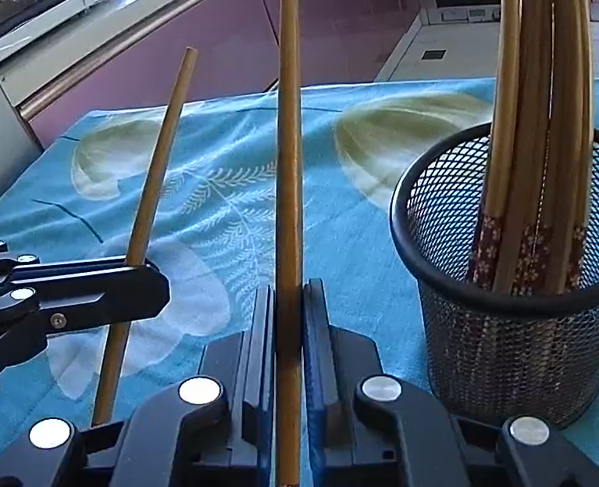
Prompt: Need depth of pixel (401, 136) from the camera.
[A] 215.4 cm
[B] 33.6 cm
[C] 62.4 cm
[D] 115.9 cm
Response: B

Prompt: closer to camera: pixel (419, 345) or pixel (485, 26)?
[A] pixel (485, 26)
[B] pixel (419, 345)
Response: B

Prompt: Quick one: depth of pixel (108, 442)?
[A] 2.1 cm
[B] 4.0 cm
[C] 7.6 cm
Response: C

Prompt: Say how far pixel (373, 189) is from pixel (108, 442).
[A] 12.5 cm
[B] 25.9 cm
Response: B

